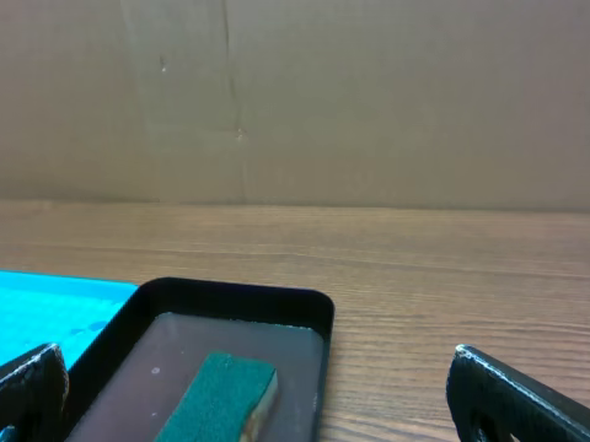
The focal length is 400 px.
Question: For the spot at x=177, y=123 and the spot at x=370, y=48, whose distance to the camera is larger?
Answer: the spot at x=177, y=123

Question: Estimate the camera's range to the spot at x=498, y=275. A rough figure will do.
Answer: about 18 in

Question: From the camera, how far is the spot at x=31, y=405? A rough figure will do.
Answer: about 3 in

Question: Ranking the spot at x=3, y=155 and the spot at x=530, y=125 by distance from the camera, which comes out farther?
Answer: the spot at x=3, y=155

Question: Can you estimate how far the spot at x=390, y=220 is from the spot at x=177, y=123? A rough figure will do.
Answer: about 14 in

